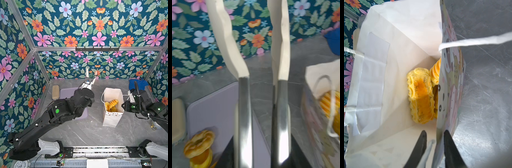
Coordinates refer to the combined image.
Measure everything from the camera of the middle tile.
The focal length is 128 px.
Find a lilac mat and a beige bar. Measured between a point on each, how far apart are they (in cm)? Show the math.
Lilac mat: at (214, 107), depth ≈ 56.8 cm
Beige bar: at (174, 121), depth ≈ 51.4 cm
Offset in the image plane ≈ 14.3 cm
Depth offset = 56.8 − 51.4 = 5.4 cm
Total distance = √(offset in the image plane² + depth offset²) = √(14.3² + 5.4²) = 15.3 cm
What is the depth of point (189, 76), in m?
0.724
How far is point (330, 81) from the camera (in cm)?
36.7
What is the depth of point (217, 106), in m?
0.571
